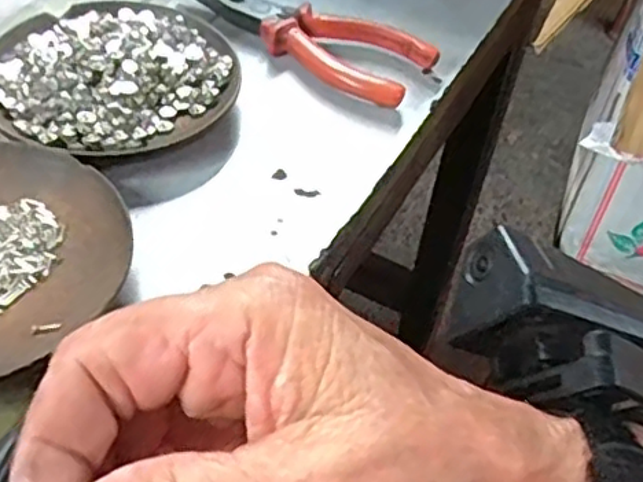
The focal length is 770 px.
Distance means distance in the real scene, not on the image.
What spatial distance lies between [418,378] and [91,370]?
68mm

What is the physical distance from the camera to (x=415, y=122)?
0.377 meters

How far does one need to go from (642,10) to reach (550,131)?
113.8 centimetres

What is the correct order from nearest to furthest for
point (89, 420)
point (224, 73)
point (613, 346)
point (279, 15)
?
point (89, 420) → point (613, 346) → point (224, 73) → point (279, 15)

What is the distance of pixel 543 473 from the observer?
0.558ft

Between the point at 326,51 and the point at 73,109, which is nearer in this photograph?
the point at 73,109

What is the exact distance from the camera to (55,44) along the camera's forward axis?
1.197ft

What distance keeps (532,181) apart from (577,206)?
94.7 cm

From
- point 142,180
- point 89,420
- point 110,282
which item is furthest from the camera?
point 142,180

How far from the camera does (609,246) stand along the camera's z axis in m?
0.468

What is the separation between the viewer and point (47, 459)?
15.1cm

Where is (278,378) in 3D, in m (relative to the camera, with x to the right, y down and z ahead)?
(-0.009, 0.028, 0.159)

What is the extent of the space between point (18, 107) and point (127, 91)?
0.151 ft

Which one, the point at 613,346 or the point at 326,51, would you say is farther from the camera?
the point at 326,51

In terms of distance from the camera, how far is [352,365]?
6.29 inches

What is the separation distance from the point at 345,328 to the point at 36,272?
160 mm

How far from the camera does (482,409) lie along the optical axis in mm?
168

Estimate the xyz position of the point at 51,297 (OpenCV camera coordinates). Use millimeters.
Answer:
(-95, 20, 276)

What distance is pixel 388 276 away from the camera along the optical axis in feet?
2.795

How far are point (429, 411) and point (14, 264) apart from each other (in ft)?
0.602

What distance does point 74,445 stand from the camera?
0.154 meters

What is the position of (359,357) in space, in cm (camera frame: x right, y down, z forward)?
(0.8, 2.5, 16.1)

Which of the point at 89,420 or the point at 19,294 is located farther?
the point at 19,294
